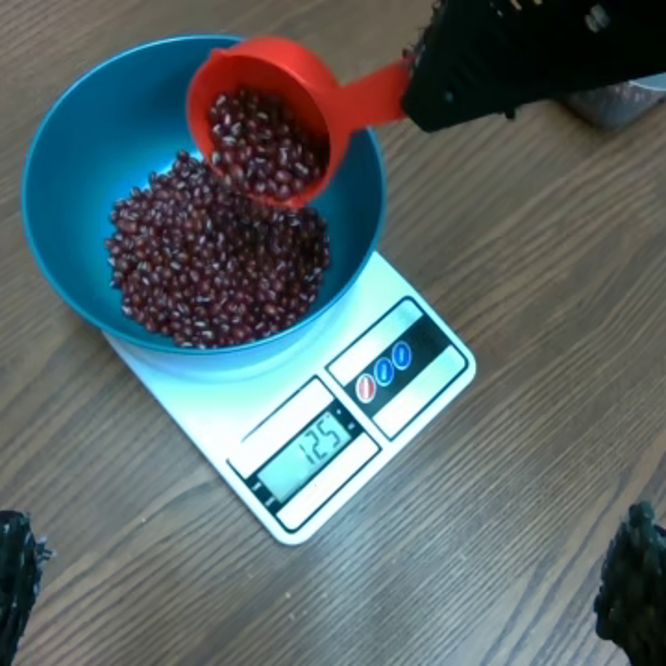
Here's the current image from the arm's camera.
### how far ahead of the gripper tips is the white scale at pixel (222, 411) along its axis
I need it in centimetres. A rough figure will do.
20 cm forward.

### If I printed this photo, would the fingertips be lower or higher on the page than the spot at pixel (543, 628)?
In the photo, the fingertips appear higher than the spot at pixel (543, 628).

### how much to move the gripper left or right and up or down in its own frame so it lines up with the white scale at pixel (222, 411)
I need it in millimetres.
Move 58 mm to the left and 107 mm down.

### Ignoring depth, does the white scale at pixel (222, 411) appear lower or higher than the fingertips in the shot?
In the shot, the white scale at pixel (222, 411) appears higher than the fingertips.

